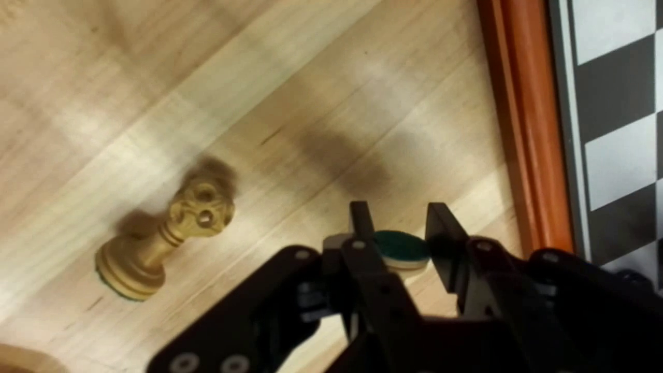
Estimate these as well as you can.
Prompt: Tell me the distance from the camera to pixel (153, 323).
Response: 19.2cm

Prompt: How far is pixel (410, 65) from where the picture was taken?
Response: 17.4cm

Prompt: please estimate depth for pixel (293, 189)
Response: 18.2cm

Prompt: I need to know: is the board near (536, 130) over 7.4cm from the camera? Answer yes or no.
Response: Yes

